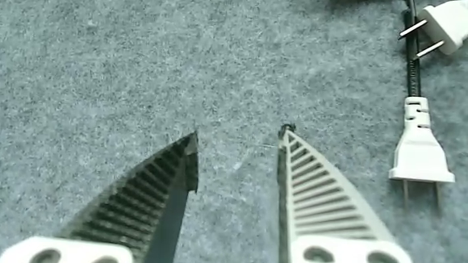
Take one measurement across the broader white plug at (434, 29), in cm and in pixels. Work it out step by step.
Real size ≈ 2.0 cm
Edge pixels: (432, 5), (437, 48)
Apparent size = √((437 − 432)² + (48 − 5)²) = 43 px
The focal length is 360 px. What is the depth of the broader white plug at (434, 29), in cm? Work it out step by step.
Depth = focal length × real size / apparent size = 360 × 2.0 / 43 = 16.7 cm
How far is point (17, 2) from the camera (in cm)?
25.1
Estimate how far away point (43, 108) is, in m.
0.225
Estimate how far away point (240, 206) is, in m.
0.181
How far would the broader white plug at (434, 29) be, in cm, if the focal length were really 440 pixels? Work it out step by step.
Depth = focal length × real size / apparent size = 440 × 2.0 / 43 = 20.5 cm
